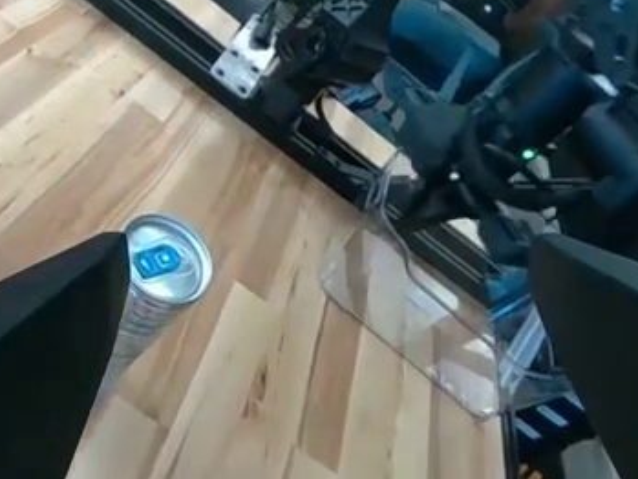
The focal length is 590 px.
> Tell me the along-axis distance from the gripper's tips to the silver soda can at (172, 269). Roughly is fine.
0.16 m.
> Left or right: which way must the jaws travel to line up with the silver soda can at (172, 269)?
Left.
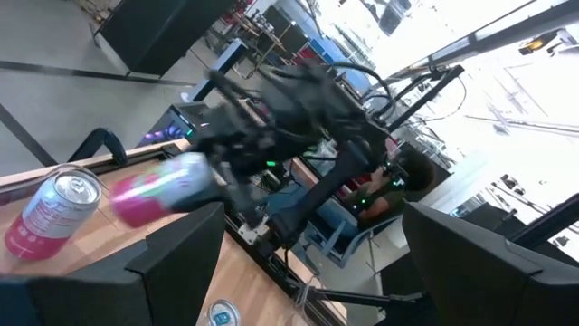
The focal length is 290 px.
> Tell me the along-axis distance from the gripper's tips to the can at (63, 204). Roughly is fine.
0.22 m.
> Left or right: which way must the jaws travel to line up with the can at (63, 204)?
Left.
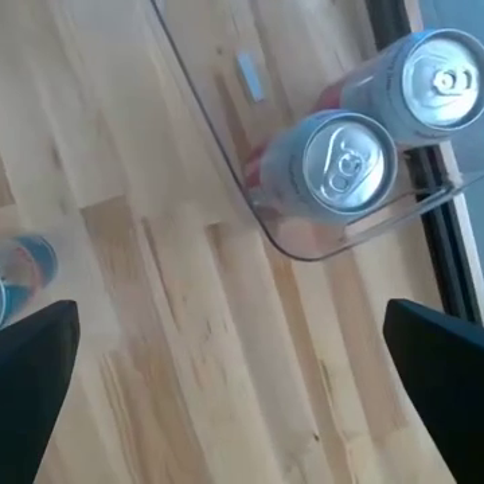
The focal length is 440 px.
> Tell me the along-axis distance from the gripper's tips to the silver can at (320, 174). Roughly is fine.
0.14 m.
> Left or right: which way must the jaws travel to line up with the silver can at (320, 174)?
Right.
